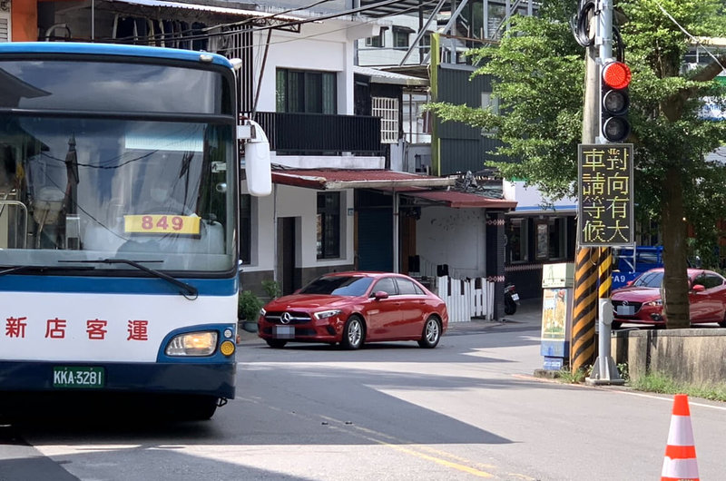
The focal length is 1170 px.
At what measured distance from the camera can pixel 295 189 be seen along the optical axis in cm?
3061

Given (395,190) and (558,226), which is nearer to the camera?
(395,190)

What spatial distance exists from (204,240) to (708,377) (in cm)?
836

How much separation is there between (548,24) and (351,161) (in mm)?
13398

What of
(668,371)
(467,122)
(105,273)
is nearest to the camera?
(105,273)

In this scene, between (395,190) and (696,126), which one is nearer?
(696,126)

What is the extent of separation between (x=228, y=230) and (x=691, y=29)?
1016 cm

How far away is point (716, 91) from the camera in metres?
18.3

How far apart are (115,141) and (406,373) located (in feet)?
28.6

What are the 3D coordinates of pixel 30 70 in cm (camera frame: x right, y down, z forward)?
(-270, -138, 948)

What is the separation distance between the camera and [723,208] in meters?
18.5

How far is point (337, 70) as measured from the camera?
105ft

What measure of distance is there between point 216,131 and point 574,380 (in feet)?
28.7

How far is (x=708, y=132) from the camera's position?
17578 millimetres

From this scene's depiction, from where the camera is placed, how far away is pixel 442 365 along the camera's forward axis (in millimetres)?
19344

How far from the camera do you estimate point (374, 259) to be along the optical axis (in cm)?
3341

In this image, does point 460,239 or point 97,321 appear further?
point 460,239

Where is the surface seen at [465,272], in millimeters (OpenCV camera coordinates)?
(2999, 946, 34344)

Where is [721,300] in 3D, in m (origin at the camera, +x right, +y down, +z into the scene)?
(8.89, 1.49, 28.95)

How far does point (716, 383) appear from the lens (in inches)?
595

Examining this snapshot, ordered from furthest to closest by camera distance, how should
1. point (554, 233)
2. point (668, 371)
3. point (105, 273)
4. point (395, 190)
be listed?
point (554, 233)
point (395, 190)
point (668, 371)
point (105, 273)

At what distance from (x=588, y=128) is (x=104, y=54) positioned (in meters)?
8.43

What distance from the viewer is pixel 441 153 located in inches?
1361
